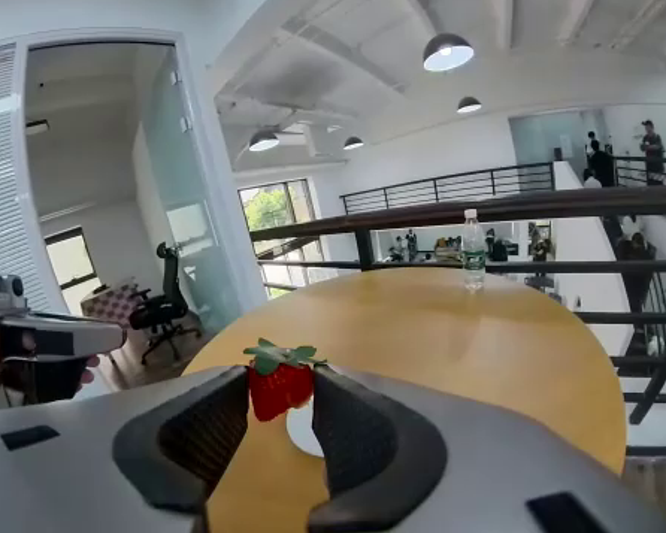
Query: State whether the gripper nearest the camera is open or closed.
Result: The gripper is partly closed, with its jaws around a strawberry.
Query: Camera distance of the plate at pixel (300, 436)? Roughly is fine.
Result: 0.3 m
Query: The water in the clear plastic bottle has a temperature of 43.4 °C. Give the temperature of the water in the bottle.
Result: 43.4 °C
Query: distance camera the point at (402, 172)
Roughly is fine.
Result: 6.5 m
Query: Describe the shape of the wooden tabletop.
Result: The tabletop is round.
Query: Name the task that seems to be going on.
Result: Picking up or placing a strawberry.
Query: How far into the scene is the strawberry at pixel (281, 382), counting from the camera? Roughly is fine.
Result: 0.1 m
